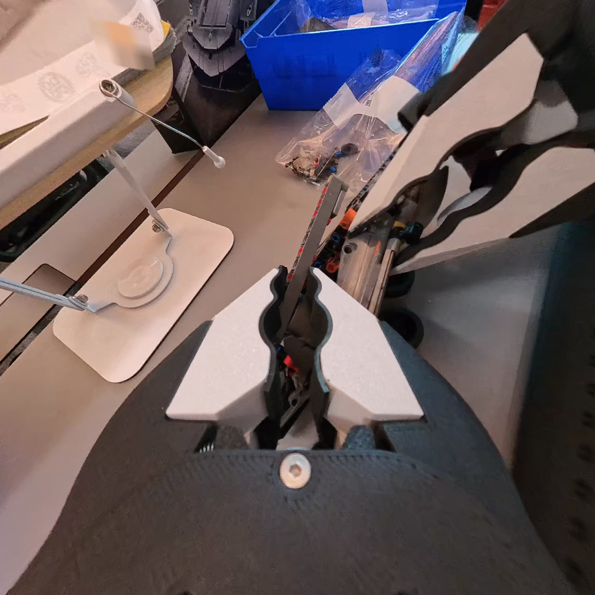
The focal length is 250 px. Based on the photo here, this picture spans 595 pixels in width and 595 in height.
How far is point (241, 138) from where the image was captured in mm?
440

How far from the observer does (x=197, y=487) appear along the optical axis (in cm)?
4.7

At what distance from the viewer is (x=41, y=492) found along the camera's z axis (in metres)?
0.233

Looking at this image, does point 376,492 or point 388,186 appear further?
point 388,186

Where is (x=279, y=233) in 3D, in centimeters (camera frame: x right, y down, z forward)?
(-2.3, -8.3, 32.2)

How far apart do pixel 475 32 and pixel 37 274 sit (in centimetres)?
71.0

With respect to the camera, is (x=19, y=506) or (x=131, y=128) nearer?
(x=131, y=128)

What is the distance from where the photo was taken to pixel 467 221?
12.6cm

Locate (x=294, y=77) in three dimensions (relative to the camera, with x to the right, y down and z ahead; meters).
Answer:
(-0.005, -0.347, 0.394)

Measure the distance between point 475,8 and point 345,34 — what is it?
1377 millimetres

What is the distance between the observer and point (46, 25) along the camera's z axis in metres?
0.169

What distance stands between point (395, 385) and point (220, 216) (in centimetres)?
34.9

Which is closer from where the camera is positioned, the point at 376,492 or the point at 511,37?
the point at 376,492

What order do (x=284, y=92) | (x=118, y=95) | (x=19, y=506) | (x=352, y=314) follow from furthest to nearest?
1. (x=284, y=92)
2. (x=19, y=506)
3. (x=118, y=95)
4. (x=352, y=314)

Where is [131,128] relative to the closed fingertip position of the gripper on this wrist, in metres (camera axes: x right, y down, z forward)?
(-0.139, -0.126, 0.057)

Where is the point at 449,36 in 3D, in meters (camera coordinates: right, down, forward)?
(0.175, -0.300, 0.287)

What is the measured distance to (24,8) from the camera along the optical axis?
0.164m

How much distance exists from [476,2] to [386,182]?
167.2cm

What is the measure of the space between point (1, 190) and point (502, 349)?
15.29 inches

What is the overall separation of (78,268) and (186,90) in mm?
314

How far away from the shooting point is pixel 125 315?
30.6 cm

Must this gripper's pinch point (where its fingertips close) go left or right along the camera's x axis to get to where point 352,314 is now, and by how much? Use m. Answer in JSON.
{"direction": "right", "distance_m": 0.022}

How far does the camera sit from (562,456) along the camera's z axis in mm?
161

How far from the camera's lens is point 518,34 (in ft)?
0.327

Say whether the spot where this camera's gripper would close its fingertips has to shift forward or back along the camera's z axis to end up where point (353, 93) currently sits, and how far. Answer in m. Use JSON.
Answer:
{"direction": "forward", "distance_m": 0.169}

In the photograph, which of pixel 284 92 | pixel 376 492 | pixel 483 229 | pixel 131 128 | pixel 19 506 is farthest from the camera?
pixel 284 92

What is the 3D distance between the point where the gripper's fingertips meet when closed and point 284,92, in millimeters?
430
